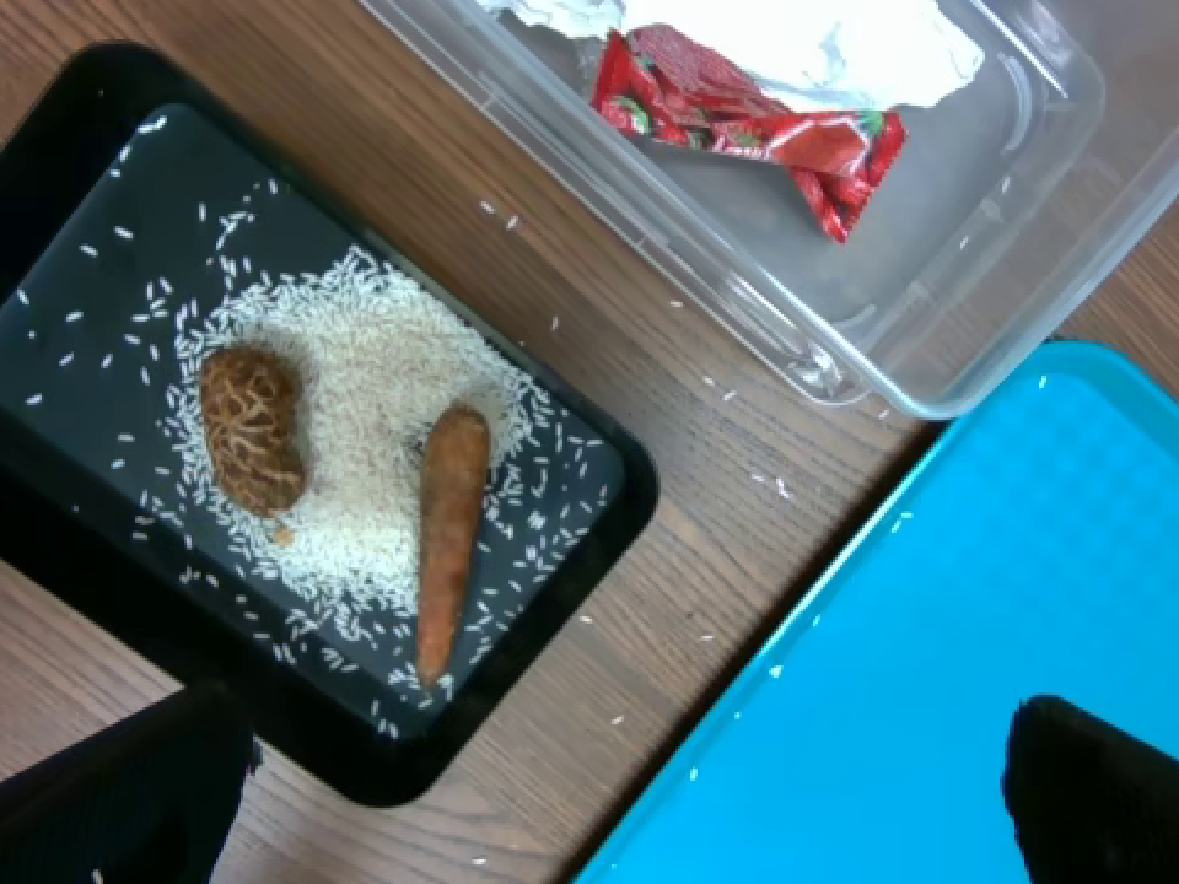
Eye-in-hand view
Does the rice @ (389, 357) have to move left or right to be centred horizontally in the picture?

Right.

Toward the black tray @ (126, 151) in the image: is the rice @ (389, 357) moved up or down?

Up.

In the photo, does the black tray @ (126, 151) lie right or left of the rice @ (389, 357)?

Left.

